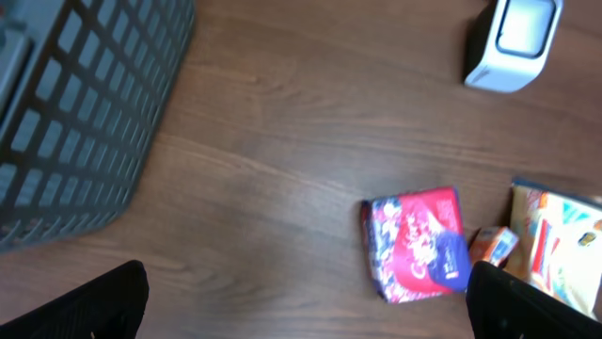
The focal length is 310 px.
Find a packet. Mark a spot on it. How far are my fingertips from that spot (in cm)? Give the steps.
Where the fingertips would meet: pixel (298, 278), depth ≈ 9.5 cm
Packet: pixel (415, 243), depth ≈ 38.0 cm
Forward = object depth − fingertip depth = 38.0 − 9.5 = 28.5 cm
Right of the fingertips ≈ 14.3 cm
Down from the fingertips ≈ 5.7 cm
Distance = √(forward² + right² + down²) = √(28.5² + 14.3² + 5.7²) = 32.4 cm
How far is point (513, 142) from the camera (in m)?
0.475
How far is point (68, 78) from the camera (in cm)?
20.9
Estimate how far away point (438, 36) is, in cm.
49.4
